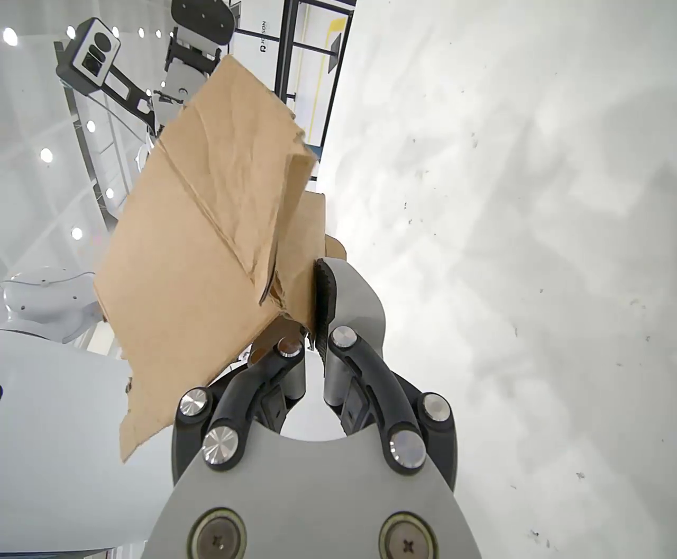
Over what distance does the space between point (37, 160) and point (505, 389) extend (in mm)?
4868

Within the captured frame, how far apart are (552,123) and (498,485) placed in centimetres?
23.1

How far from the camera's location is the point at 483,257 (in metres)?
0.18

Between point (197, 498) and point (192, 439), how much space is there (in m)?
0.02

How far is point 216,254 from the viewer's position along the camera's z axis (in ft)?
0.35

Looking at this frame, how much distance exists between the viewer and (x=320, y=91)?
8.344 ft

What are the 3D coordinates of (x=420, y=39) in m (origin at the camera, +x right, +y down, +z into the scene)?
(0.106, -0.239, 0.238)

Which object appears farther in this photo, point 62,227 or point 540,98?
point 62,227

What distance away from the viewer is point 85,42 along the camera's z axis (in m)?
0.21

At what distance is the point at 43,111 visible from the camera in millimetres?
2912

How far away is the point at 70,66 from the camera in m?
0.20

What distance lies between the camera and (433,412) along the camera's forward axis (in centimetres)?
6.8

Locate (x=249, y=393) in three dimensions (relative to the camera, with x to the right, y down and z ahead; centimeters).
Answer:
(-1.9, 3.3, 7.0)

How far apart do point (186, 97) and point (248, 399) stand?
1.013 ft

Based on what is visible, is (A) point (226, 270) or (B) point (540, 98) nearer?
(A) point (226, 270)

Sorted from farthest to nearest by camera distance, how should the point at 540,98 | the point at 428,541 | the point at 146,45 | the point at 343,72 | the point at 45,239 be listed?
1. the point at 146,45
2. the point at 45,239
3. the point at 343,72
4. the point at 540,98
5. the point at 428,541

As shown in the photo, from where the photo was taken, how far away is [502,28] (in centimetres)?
15.3
